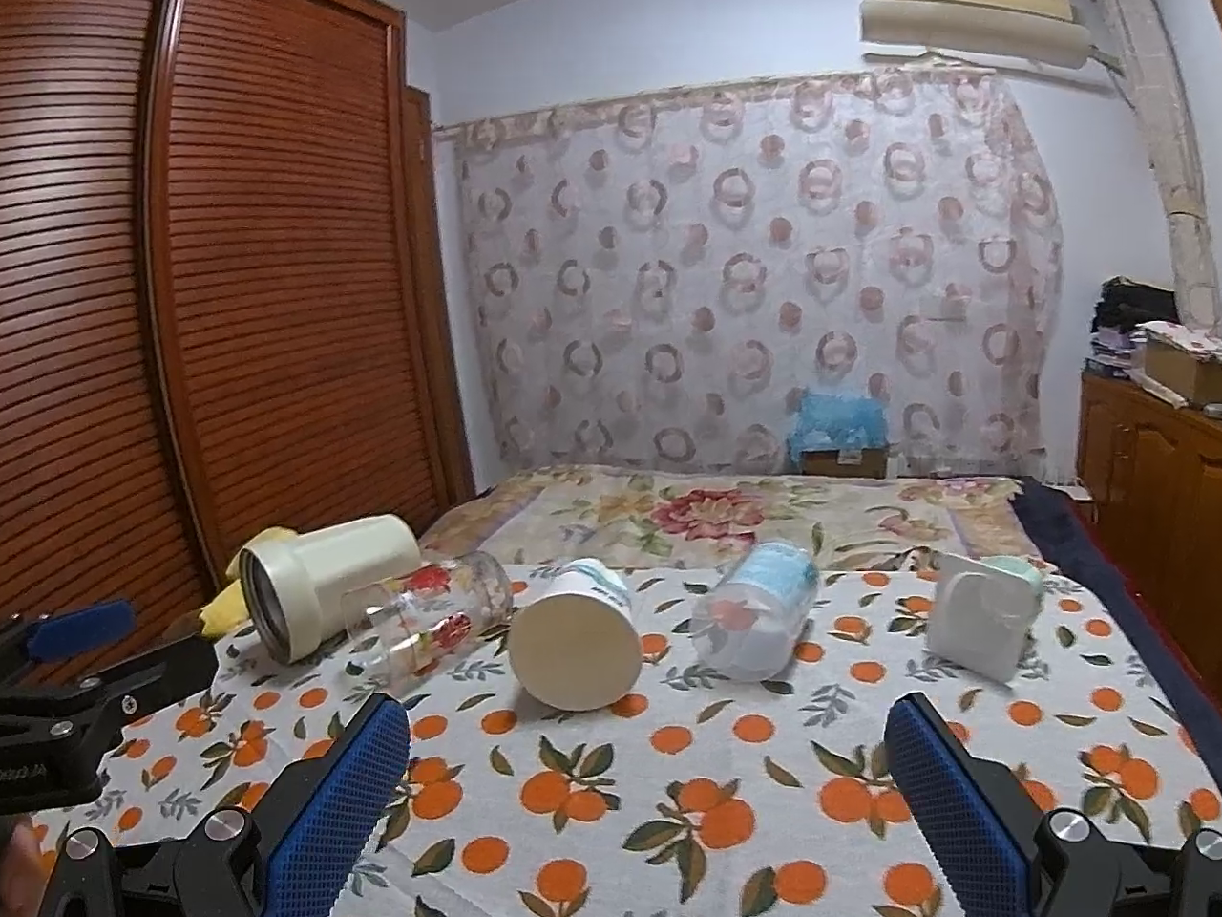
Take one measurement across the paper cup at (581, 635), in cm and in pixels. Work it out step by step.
Actual span ≈ 7.0 cm
Edge pixels: (508, 654), (634, 623)
Apparent span = √((634 - 508)² + (654 - 623)²) = 130 px
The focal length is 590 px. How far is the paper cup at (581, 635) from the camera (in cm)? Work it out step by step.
Distance from the camera = focal length · actual span / apparent span = 590 · 7.0 / 130 = 31.8 cm
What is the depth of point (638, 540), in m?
1.23
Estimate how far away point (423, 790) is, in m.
0.26
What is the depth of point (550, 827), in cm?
23.4
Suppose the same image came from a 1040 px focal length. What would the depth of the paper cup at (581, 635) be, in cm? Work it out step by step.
Distance from the camera = focal length · actual span / apparent span = 1040 · 7.0 / 130 = 56.0 cm
